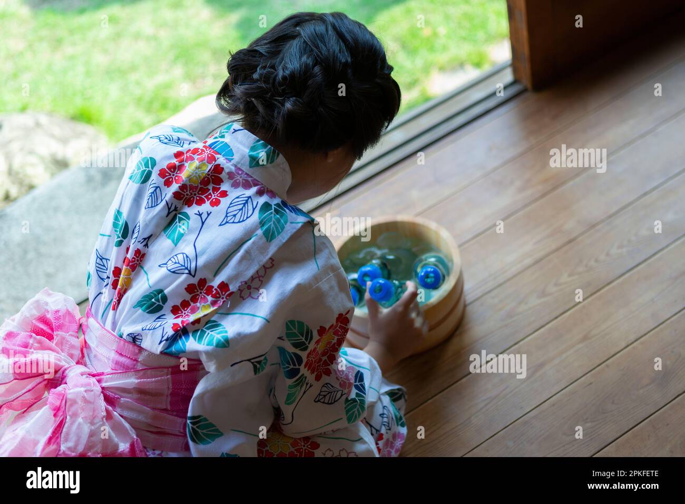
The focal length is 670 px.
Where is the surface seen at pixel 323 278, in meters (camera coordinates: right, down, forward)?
(-0.03, 0.04, 0.93)

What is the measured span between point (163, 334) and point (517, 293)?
35.0 inches

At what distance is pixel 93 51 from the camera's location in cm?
242

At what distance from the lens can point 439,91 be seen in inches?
85.5

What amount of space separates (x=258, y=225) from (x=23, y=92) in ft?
5.80

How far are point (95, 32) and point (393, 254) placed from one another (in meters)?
1.63

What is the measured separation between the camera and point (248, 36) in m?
2.38

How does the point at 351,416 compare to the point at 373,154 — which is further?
the point at 373,154

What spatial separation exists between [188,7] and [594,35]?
57.5 inches

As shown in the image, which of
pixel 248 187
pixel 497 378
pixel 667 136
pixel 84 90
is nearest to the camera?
pixel 248 187

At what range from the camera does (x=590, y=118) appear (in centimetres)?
185

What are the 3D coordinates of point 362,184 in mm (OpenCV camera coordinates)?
(54, -186, 1839)

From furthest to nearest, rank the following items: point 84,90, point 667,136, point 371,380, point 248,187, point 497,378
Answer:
1. point 84,90
2. point 667,136
3. point 497,378
4. point 371,380
5. point 248,187

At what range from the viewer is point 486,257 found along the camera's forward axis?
1605 mm

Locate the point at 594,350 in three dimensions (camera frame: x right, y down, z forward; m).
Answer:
(0.53, 0.20, 1.39)

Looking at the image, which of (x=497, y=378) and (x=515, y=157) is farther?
(x=515, y=157)

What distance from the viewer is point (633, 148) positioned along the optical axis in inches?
69.0

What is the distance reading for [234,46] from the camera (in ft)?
7.74

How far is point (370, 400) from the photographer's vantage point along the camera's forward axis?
1.16 metres

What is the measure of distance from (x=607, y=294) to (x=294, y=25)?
36.3 inches

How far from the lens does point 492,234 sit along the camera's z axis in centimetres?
165

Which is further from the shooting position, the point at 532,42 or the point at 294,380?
the point at 532,42

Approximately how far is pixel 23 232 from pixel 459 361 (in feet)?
3.95
